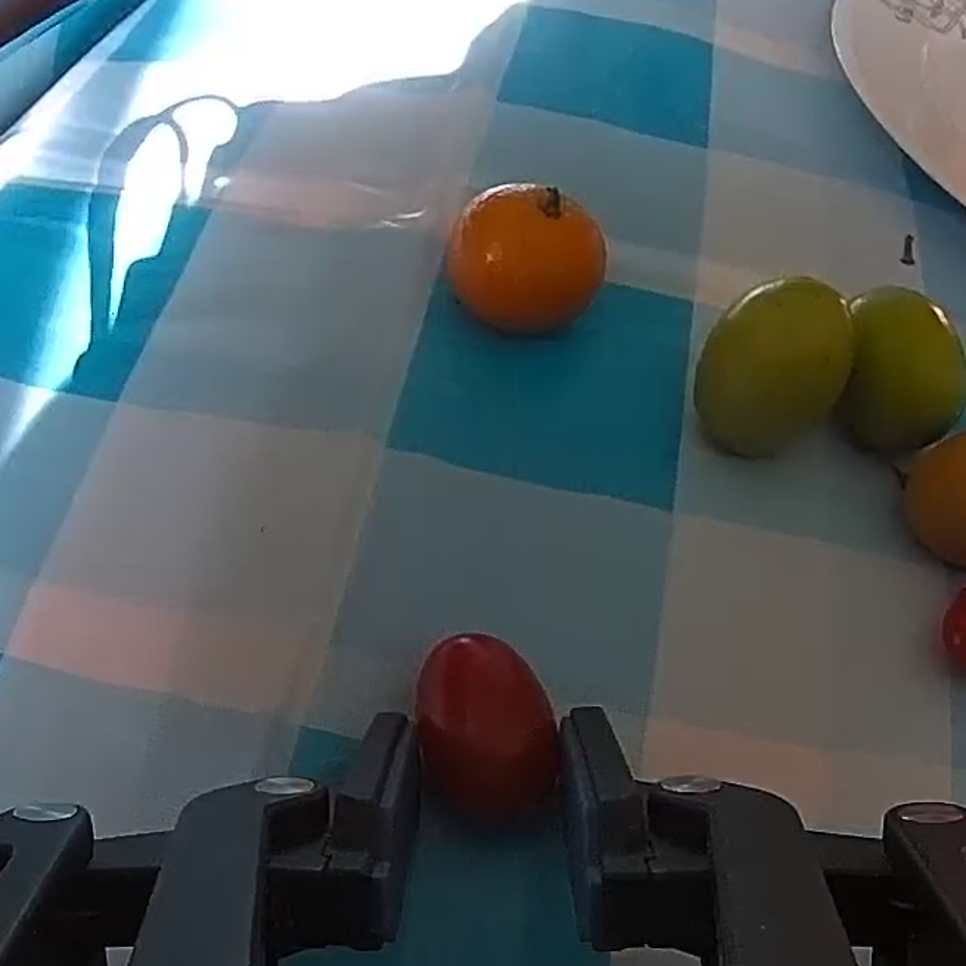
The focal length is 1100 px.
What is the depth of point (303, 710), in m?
0.17
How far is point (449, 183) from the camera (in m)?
0.25
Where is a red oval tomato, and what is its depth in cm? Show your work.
Location: (487, 724)
Edges: (469, 633), (504, 822)
Apparent size = sqrt((504 - 469)^2 + (822 - 633)^2) = 192 px
Physical size ≈ 2.7 cm
Depth = focal length * physical size / apparent size = 1100 * 2.7 / 192 = 15.5 cm
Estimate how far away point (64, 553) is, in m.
0.19
